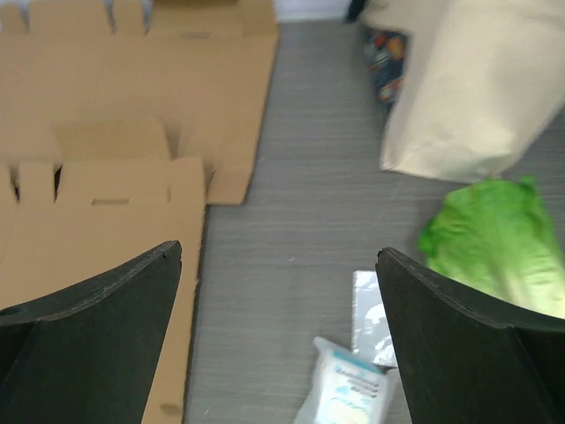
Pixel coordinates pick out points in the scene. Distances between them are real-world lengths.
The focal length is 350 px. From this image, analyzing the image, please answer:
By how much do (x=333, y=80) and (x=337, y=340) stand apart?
366 mm

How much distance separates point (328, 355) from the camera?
1.206 ft

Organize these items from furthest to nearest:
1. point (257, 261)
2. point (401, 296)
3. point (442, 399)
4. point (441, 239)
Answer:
point (257, 261) > point (441, 239) > point (401, 296) > point (442, 399)

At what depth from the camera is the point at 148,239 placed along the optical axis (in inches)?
18.12

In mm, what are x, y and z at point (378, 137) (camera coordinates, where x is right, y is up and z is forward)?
(131, 104, 481)

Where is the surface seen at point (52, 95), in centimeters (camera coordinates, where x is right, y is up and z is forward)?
(-38.0, 19.0, 56.2)

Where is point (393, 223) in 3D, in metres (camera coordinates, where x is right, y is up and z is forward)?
(0.139, -0.015, 0.439)

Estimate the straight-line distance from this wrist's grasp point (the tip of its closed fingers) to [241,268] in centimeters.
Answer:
30.1

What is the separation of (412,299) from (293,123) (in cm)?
42.3

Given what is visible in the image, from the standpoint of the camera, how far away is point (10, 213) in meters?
0.499

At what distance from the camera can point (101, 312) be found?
86 millimetres

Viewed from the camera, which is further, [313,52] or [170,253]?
[313,52]

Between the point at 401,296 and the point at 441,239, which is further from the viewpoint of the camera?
the point at 441,239

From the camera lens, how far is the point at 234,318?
421mm

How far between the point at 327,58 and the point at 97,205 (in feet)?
1.326

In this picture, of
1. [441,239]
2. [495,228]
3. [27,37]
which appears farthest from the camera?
[27,37]

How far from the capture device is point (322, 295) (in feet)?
1.378

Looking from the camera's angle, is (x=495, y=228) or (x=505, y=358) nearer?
(x=505, y=358)

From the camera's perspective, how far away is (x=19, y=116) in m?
0.555

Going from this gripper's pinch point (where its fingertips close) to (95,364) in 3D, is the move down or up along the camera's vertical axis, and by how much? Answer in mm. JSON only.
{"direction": "down", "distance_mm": 20}

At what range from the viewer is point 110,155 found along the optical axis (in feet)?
1.683

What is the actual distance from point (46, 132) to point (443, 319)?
63.3 centimetres

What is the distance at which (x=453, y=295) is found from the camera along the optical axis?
3.57 inches

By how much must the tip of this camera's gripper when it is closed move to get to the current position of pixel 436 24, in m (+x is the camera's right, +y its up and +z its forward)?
(0.141, 0.188, 0.161)

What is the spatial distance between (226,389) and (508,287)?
31.9 centimetres

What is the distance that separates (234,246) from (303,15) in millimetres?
399

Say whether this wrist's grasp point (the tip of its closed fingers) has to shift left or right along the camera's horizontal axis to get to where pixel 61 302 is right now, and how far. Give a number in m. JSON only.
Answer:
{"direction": "left", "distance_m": 0.051}
